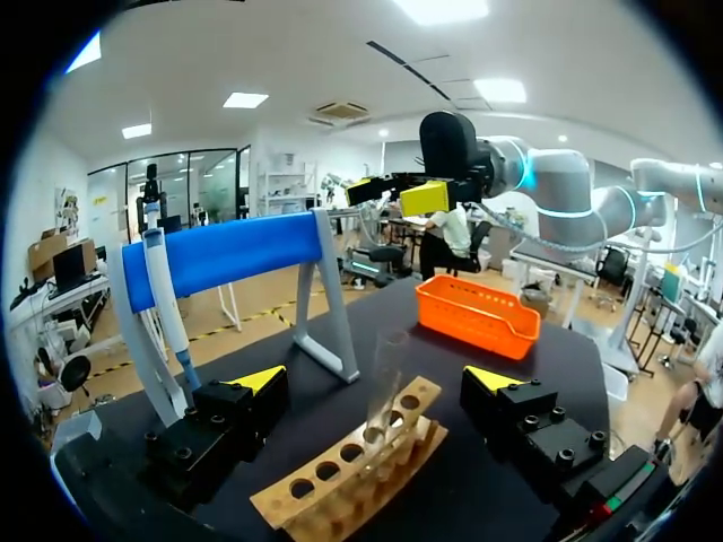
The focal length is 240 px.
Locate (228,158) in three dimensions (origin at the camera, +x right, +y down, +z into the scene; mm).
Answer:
(-3457, -2962, 4448)

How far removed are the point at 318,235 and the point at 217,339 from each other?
1.809 m

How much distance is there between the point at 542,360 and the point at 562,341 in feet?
0.452

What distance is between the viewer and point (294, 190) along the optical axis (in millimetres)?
4586

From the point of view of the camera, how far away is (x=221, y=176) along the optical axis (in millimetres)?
4485

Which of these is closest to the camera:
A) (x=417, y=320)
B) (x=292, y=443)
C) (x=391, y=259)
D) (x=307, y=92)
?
(x=292, y=443)

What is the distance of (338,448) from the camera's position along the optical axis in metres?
0.180

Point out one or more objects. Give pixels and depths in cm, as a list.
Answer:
- tube (385,372): 16.0 cm

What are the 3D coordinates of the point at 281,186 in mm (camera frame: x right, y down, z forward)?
(-1852, -1939, 4385)

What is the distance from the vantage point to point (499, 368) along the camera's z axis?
403mm

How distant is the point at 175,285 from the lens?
0.187 metres

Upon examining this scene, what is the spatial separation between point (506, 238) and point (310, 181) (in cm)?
411.7

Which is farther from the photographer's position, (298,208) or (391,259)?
(298,208)

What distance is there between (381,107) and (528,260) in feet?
11.684

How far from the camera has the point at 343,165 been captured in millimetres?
5448

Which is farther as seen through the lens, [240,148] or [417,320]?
[240,148]

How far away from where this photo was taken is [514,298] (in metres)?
0.521

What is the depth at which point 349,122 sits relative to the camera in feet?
13.804
